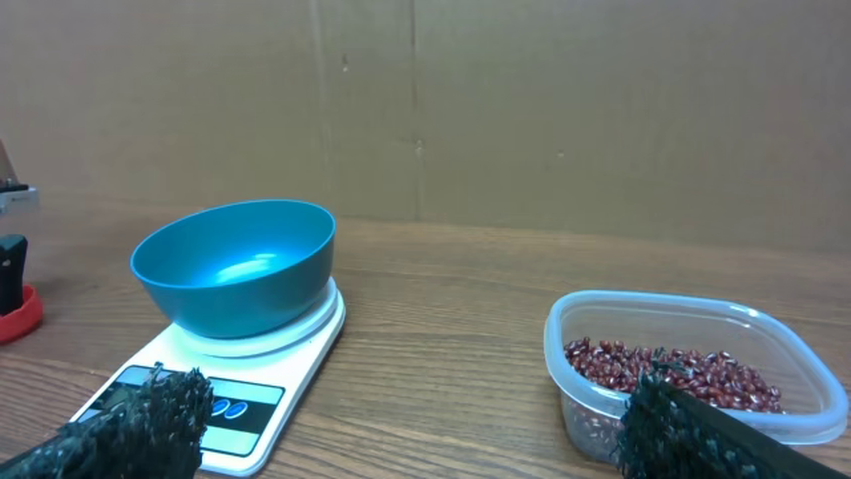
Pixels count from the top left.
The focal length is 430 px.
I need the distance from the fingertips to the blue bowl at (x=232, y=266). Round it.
0.40 m
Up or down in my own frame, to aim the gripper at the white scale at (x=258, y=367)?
down
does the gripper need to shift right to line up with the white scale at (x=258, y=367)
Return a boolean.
false
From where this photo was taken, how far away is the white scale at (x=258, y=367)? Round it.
0.34 m
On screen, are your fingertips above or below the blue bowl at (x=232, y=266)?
below
